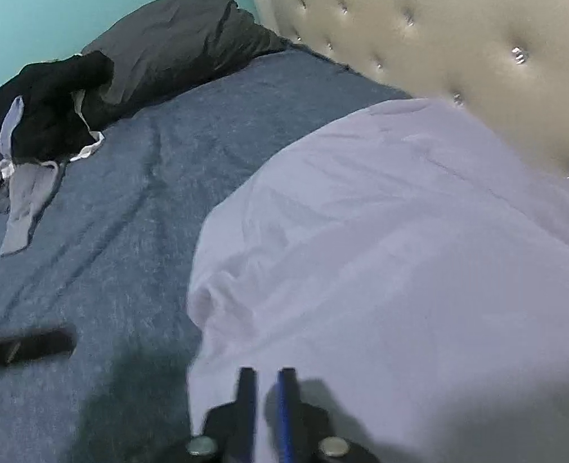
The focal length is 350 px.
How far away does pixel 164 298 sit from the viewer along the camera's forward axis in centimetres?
33.6

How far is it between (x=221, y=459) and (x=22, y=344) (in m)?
0.114

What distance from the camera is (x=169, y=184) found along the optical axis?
504 mm

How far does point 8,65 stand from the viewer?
74.9cm

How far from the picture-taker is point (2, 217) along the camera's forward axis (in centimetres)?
56.3

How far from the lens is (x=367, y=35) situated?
0.511 m

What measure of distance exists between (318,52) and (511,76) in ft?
1.694

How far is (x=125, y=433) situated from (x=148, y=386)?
0.159 ft

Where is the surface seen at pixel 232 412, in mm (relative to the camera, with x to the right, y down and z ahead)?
(-14, 48, 83)

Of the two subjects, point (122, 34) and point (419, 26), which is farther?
point (122, 34)

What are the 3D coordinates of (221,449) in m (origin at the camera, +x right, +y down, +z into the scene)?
(-0.014, 0.050, 0.068)

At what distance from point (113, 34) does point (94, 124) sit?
9.85 inches

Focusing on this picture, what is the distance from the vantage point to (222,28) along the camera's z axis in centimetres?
71.5

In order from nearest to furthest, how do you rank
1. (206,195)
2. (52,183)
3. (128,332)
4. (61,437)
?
1. (61,437)
2. (128,332)
3. (206,195)
4. (52,183)

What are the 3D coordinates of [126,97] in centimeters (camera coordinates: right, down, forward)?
(-36.9, -33.6, 72.8)

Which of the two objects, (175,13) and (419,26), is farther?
(175,13)

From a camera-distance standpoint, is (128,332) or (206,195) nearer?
(128,332)

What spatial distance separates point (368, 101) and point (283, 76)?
23.4 cm

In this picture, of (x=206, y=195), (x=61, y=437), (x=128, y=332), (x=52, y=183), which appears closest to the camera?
(x=61, y=437)

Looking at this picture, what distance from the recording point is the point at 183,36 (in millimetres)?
705

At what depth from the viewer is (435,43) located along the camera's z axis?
0.375 meters

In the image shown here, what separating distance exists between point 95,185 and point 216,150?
0.240 m

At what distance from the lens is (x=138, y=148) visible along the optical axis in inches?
24.46
